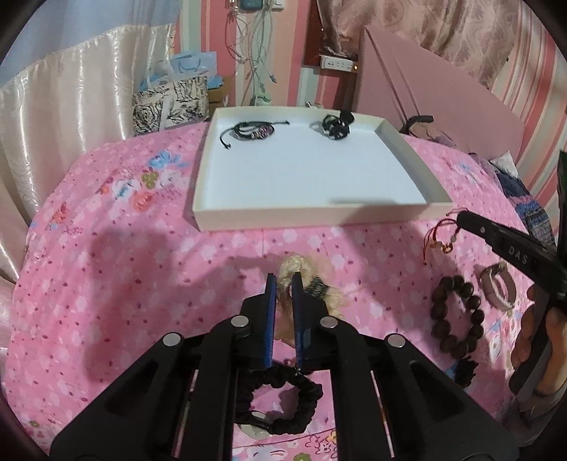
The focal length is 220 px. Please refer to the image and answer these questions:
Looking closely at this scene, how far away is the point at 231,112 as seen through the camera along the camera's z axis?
0.333 meters

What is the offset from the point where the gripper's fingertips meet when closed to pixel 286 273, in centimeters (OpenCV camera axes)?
(0.2, -0.4, 1.1)

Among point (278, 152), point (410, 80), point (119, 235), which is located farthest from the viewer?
point (410, 80)

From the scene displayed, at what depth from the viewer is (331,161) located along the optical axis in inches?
12.05

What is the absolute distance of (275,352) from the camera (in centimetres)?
15.0

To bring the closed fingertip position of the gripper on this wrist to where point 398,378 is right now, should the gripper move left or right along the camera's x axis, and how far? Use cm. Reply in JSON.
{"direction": "right", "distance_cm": 3.3}

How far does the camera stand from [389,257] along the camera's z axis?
21.5 centimetres

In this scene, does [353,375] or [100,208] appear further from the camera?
[100,208]

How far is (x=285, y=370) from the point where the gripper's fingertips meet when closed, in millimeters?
68

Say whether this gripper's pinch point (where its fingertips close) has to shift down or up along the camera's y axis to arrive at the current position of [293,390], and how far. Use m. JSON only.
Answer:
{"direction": "down", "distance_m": 0.089}

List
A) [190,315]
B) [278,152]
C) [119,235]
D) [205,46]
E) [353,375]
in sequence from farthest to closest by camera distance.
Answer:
1. [205,46]
2. [278,152]
3. [119,235]
4. [190,315]
5. [353,375]

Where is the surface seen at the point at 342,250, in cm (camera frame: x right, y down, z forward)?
(6.0, 2.4, 21.6)

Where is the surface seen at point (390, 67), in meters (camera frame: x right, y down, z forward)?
(0.480, -0.708, 0.699)

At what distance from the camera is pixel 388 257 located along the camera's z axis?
0.703 feet

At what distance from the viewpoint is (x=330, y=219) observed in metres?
0.224

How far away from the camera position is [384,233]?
23.6cm

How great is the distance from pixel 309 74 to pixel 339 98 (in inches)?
8.04

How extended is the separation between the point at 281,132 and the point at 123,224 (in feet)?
0.908

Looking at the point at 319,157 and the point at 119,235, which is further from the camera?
the point at 319,157

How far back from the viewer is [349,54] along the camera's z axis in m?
0.737

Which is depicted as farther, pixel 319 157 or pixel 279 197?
pixel 319 157

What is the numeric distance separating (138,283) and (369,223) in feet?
0.824

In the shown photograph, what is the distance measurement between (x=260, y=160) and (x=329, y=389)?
276 mm

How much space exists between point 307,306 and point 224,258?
130 millimetres

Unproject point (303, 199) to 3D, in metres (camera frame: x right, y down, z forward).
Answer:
(0.024, -0.032, 0.254)

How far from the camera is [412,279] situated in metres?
0.200

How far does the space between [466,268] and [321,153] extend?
10.66 inches
